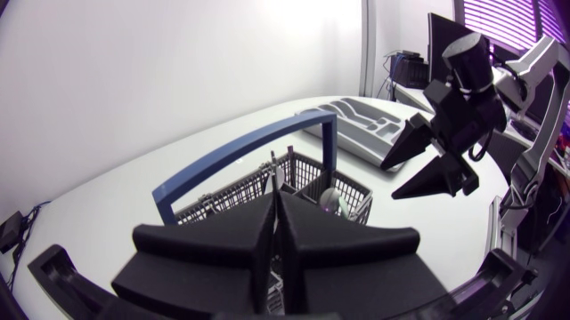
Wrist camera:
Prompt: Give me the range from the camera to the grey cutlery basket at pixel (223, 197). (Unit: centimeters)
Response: The grey cutlery basket at pixel (223, 197) sits 25.7 centimeters from the camera.

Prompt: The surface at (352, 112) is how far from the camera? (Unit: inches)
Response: Measured from the camera, the surface at (352, 112) is 27.1 inches away.

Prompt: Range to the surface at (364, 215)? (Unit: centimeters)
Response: The camera sees the surface at (364, 215) at a depth of 23.9 centimeters.

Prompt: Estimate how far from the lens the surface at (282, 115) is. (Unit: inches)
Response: Along the camera's viewing axis, the surface at (282, 115) is 30.5 inches out.

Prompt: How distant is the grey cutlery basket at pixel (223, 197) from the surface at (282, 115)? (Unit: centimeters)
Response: The Euclidean distance from the surface at (282, 115) to the grey cutlery basket at pixel (223, 197) measures 55.8 centimeters.

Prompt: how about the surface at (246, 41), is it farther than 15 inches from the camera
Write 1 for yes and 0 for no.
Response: 1

